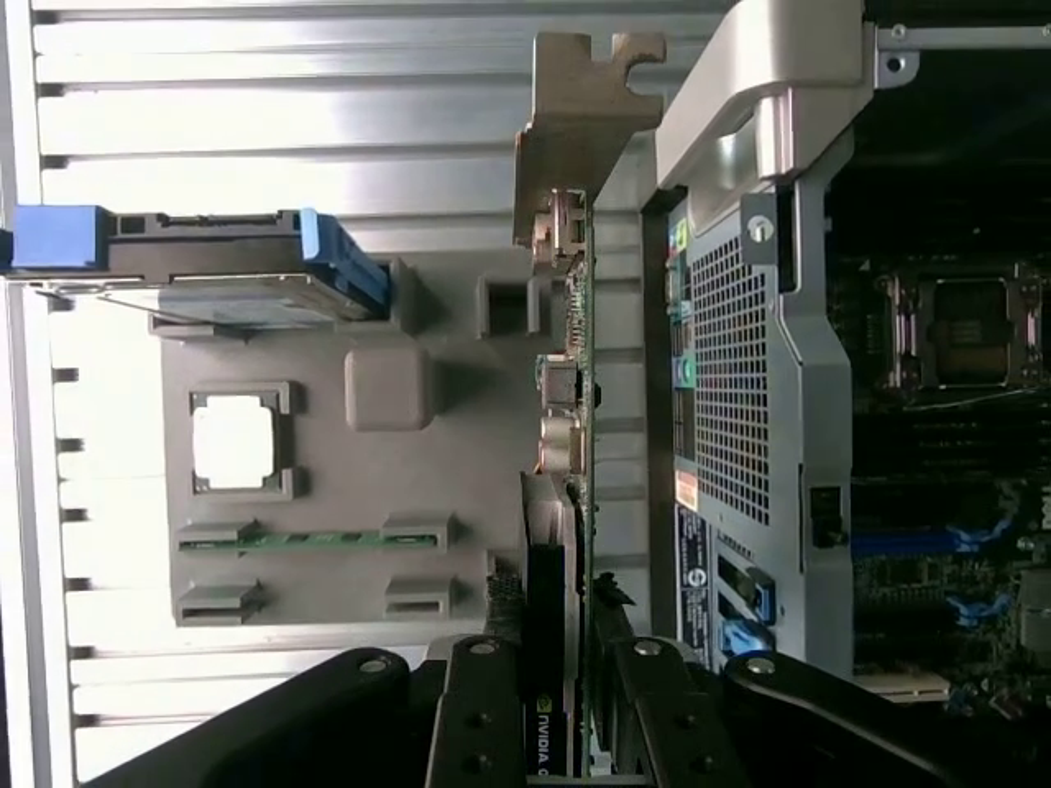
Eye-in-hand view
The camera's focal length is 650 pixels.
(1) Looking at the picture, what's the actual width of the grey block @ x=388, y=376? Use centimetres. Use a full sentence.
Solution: The breadth of the grey block @ x=388, y=376 is about 3.0 centimetres.
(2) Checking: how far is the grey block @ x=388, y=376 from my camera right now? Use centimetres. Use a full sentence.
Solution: Along the camera's viewing axis, the grey block @ x=388, y=376 is 22.7 centimetres out.
